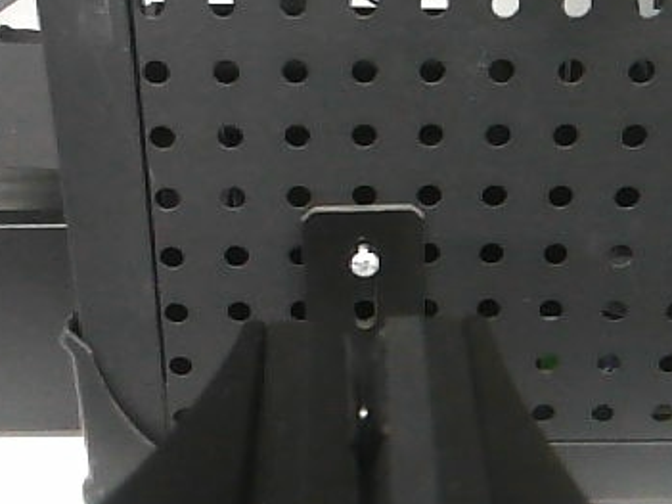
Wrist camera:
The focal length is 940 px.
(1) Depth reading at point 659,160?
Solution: The z-distance from the camera to point 659,160 is 218 mm.
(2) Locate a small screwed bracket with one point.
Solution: 364,252
